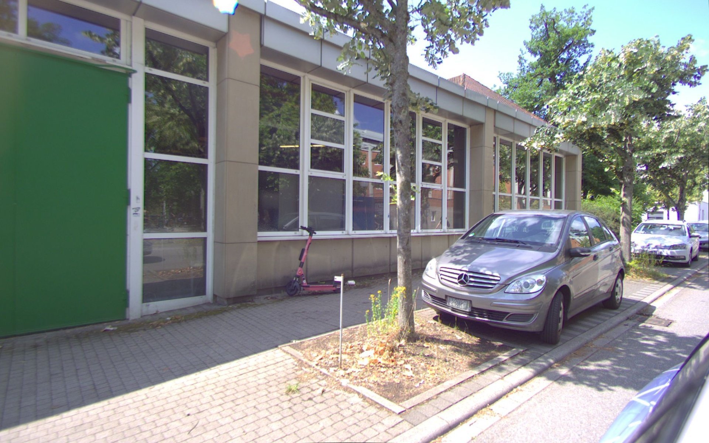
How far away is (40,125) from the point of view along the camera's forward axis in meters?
4.62

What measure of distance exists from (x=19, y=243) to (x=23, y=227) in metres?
0.20

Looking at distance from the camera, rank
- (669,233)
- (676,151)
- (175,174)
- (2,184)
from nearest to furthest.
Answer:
(2,184) → (175,174) → (669,233) → (676,151)

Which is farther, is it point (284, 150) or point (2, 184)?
point (284, 150)

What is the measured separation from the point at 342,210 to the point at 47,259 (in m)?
4.96

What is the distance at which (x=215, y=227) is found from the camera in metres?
5.99

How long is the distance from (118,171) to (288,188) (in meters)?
2.83

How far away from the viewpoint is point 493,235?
18.0 ft

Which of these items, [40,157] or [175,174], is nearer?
[40,157]

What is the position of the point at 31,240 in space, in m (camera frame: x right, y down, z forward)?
(-3.97, 0.27, 4.57)

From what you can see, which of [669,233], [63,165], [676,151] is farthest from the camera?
[676,151]

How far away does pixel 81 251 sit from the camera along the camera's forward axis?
4897 millimetres

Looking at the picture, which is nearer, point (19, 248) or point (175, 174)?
point (19, 248)

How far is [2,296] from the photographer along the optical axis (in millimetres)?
4378

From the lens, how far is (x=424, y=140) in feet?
35.9

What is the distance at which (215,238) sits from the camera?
236 inches

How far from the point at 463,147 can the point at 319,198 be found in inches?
232

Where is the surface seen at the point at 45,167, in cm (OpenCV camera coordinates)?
(-385, -61, 464)

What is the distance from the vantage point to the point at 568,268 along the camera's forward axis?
450 cm

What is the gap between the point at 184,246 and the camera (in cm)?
633

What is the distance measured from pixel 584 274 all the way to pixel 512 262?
4.47ft

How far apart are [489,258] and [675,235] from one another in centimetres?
1167

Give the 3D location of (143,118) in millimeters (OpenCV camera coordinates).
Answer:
(-3032, -1394, 5373)
